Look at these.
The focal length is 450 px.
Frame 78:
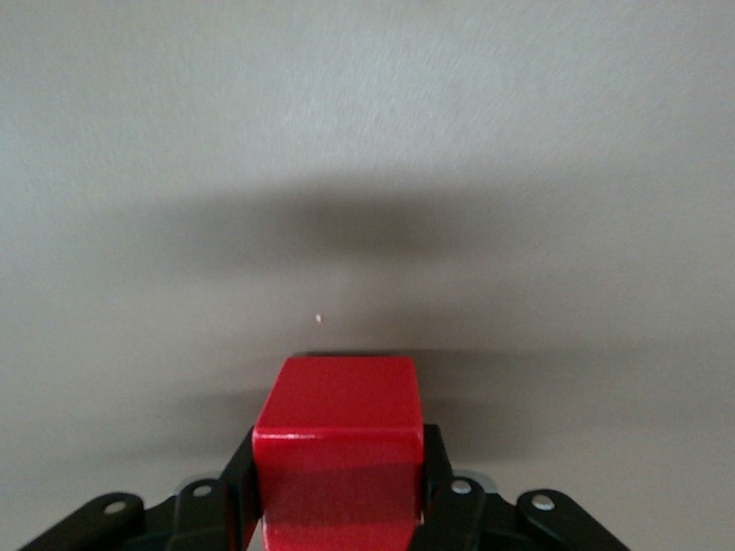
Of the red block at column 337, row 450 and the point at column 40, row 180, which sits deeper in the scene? The point at column 40, row 180.
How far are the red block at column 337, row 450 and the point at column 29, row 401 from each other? About 145 mm.
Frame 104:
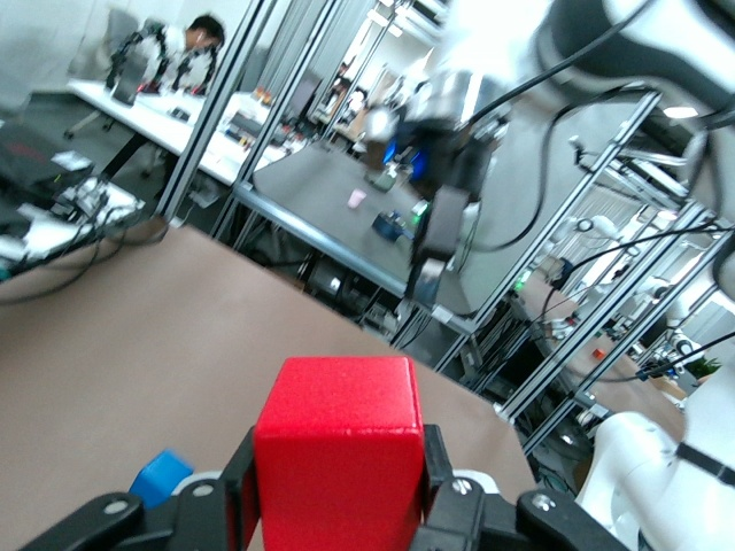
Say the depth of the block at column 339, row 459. About 126 mm.
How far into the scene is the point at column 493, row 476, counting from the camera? About 1049 mm.
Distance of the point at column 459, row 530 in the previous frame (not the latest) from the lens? About 91 mm.
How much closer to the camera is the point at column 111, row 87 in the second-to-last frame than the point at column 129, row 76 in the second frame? 1437 mm.
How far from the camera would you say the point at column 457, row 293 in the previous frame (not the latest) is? About 167 mm.
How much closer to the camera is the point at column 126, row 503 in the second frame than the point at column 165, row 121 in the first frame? 43 mm.
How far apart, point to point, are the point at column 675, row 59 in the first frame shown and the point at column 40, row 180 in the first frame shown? About 222 mm.
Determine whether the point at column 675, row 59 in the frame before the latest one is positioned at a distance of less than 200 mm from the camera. Yes.
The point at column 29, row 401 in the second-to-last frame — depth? About 183 mm.
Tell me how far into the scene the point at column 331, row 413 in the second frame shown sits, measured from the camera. About 132 mm.
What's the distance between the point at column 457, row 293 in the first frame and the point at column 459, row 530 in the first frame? About 90 mm.
